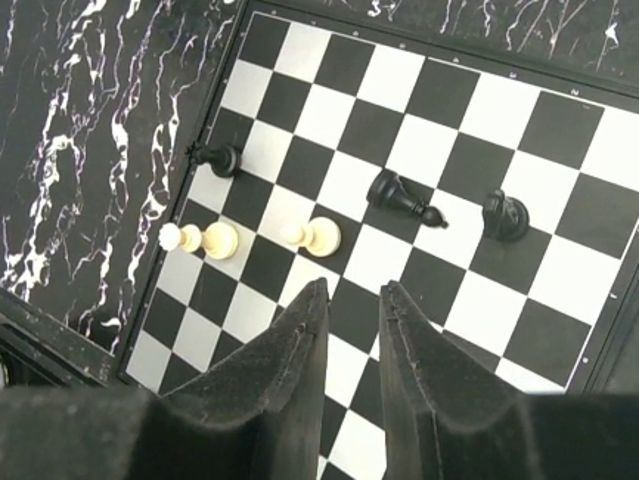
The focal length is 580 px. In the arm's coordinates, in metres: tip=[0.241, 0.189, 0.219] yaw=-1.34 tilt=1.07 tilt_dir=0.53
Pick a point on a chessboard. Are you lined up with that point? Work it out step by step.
Chessboard: pixel (325, 99)
Where the gripper would land, going straight down: (517, 295)
Gap right in the picture ≈ -0.118 m
Gap up in the picture ≈ 0.125 m
Picture right, in the arm's axes = (cos(yaw), sin(yaw)) = (cos(-1.34), sin(-1.34)) = (0.229, -0.973)
Picture up, in the arm's axes = (-sin(yaw), cos(yaw)) = (0.973, 0.229)
Move = gap right * picture right + gap up * picture up = -0.118 * (0.229, -0.973) + 0.125 * (0.973, 0.229) = (0.095, 0.143) m
New position = tip + move = (0.241, 0.189) + (0.095, 0.143) = (0.336, 0.332) m
Length of the move = sqrt(0.095^2 + 0.143^2) = 0.172 m
Lined up (within 0.02 m)? 0.172 >= 0.02, so no
